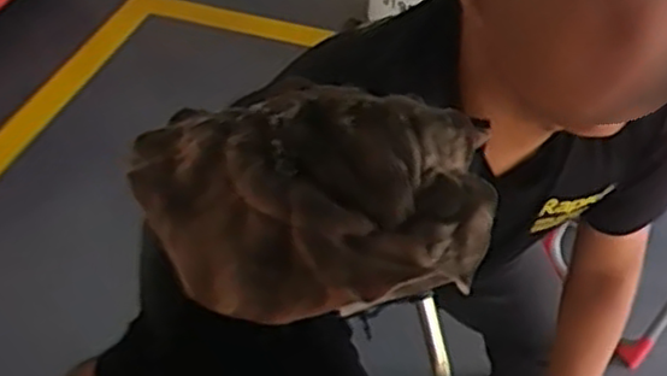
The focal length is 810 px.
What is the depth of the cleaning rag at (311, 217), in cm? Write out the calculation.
Opposite edges: (130, 189), (487, 136)
True size ≈ 17.0 cm
Apparent size = √((487 − 130)² + (189 − 136)²) = 361 px
Distance from the camera = focal length × true size / apparent size = 810 × 17.0 / 361 = 38.1 cm
